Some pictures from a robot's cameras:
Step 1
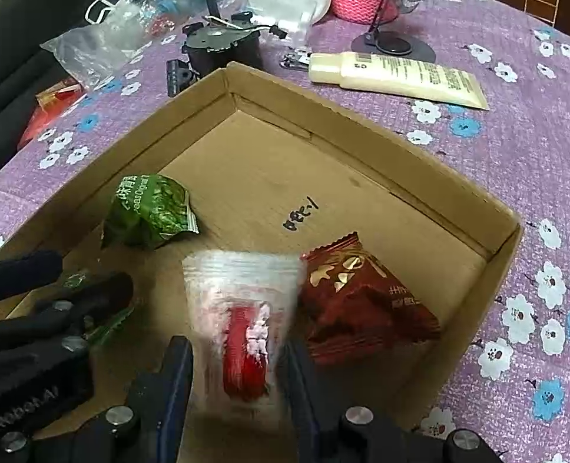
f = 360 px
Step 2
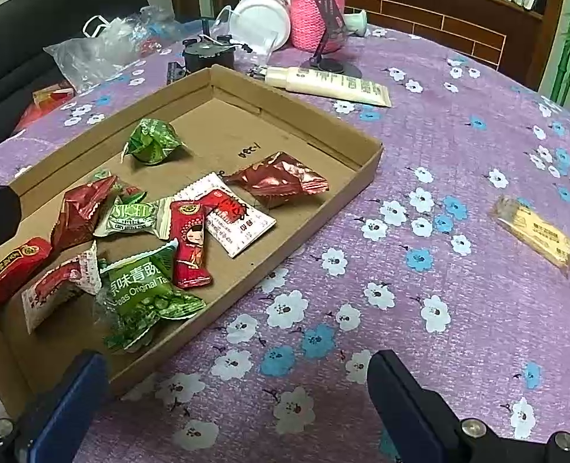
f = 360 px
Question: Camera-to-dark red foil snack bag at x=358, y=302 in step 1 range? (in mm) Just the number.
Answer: 127

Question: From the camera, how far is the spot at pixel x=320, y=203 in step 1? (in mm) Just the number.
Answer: 194

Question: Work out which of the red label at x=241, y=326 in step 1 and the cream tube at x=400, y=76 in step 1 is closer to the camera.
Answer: red label

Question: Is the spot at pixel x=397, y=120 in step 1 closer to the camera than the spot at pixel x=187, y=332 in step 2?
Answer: nope

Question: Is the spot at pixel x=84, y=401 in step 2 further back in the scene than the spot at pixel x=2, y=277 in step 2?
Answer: nope

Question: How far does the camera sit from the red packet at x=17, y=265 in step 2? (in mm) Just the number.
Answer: 205

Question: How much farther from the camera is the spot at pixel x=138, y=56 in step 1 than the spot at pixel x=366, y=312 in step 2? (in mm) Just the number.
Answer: 131

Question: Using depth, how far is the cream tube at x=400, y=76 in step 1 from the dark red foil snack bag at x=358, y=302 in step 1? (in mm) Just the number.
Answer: 193

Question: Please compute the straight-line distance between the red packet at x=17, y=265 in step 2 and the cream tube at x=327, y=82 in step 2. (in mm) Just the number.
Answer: 347

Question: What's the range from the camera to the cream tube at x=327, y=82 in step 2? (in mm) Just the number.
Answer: 377

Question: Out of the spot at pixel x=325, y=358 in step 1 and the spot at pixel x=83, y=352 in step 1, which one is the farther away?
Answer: spot at pixel x=325, y=358 in step 1

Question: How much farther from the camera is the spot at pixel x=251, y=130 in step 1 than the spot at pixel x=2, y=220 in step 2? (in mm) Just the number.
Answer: 148

